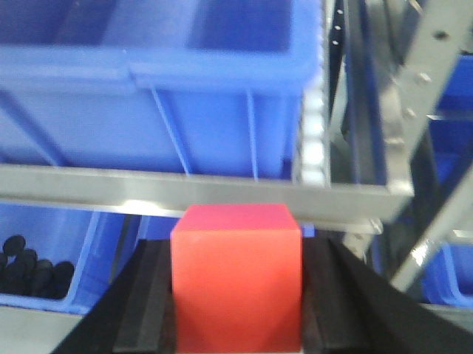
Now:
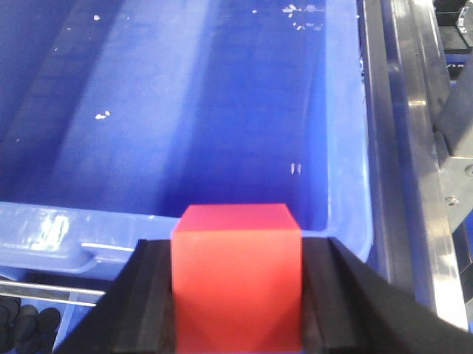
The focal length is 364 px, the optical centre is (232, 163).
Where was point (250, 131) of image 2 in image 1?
hidden
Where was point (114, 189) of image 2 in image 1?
hidden
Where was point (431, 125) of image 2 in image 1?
[391, 50]
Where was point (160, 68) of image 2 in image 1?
[165, 17]
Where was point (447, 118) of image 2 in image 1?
[401, 39]
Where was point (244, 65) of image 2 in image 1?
[237, 13]
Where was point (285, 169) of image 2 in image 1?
hidden
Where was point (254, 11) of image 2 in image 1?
out of view
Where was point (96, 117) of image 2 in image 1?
hidden
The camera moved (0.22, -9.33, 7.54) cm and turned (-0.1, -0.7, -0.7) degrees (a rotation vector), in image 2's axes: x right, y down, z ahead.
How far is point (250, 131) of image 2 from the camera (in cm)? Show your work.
Match in image 1: hidden, so can't triangulate
Depth ≈ 38.2 cm
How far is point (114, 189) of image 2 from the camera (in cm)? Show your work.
Match in image 1: hidden, so can't triangulate
Depth ≈ 35.8 cm
